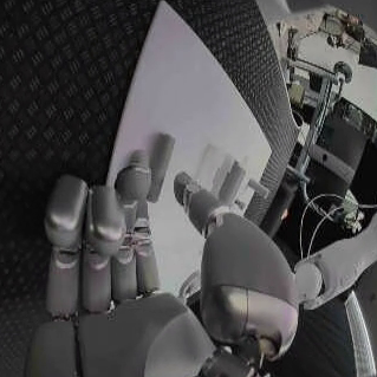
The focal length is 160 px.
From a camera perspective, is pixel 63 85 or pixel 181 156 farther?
pixel 181 156

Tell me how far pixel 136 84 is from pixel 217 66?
9.3cm

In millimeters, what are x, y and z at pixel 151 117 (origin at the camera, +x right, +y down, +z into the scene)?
(-29, -47, 123)

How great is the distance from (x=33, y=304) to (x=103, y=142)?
157 millimetres

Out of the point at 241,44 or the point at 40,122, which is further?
the point at 241,44

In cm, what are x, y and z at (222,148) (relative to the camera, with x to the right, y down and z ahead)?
(4.7, -4.3, 21.2)

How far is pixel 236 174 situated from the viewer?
0.21 m

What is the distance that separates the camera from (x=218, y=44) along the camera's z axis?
0.472 ft

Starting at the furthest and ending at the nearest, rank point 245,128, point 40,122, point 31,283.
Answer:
1. point 245,128
2. point 31,283
3. point 40,122

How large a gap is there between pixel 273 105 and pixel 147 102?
301 mm

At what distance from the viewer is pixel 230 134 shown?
0.700 feet

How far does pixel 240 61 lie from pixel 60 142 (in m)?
0.21

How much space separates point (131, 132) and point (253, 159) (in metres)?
0.26

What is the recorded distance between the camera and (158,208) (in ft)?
0.56

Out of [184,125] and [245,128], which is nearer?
[184,125]

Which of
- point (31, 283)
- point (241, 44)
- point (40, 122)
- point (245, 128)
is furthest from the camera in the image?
point (245, 128)

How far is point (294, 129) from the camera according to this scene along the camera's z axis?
52.7cm

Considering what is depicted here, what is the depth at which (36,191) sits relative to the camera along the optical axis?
7.6cm

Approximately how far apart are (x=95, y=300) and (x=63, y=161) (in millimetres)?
77

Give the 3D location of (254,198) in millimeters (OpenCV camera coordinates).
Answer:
(193, 20, 447)

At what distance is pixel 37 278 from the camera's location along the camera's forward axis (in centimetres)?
9.1

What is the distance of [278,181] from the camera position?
63.6cm

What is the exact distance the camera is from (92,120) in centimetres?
9.1
